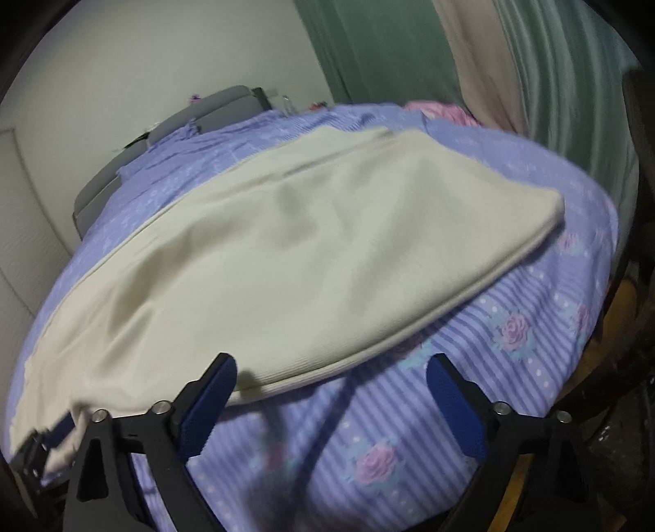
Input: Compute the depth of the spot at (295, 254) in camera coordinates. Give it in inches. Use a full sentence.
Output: The spot at (295, 254) has a depth from the camera of 6.7 inches.
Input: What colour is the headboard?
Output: Grey
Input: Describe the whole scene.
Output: A cream piece of fabric, possibly a garment, lies across a bed with a purple striped, rose-patterned cover. The bed has a padded headboard against a pale wall, and green and beige curtains hang behind it. Black gripper fingers with blue pads reach in from the bottom of the view.
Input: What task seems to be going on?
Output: The gripper seems to be handling or folding a piece of cloth on a bed.
